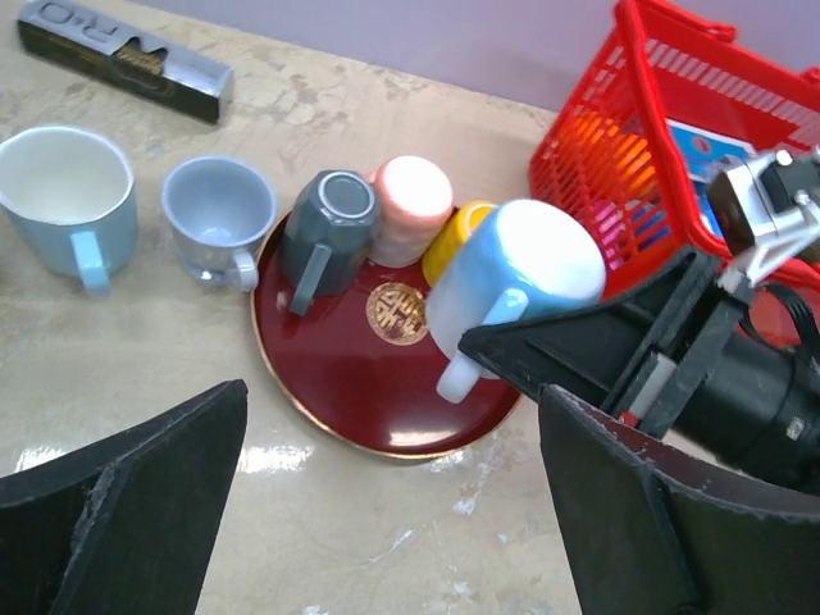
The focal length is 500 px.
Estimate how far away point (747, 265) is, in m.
0.222
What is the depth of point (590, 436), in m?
0.104
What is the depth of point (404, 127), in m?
0.642
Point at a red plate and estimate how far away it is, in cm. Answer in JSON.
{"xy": [360, 364], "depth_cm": 48.4}
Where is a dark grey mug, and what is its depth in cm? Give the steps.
Location: (331, 227)
Edges: (293, 312), (356, 173)
Apparent size = √((356 − 293)² + (312 − 173)²) = 153 px
Actual size ≈ 13.4 cm
Depth = focal length × actual size / apparent size = 500 × 13.4 / 153 = 43.8 cm
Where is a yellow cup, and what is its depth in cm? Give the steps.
Location: (456, 231)
Edges: (424, 274), (483, 200)
Apparent size = √((483 − 424)² + (274 − 200)²) = 95 px
Actual size ≈ 10.1 cm
Depth = focal length × actual size / apparent size = 500 × 10.1 / 95 = 53.2 cm
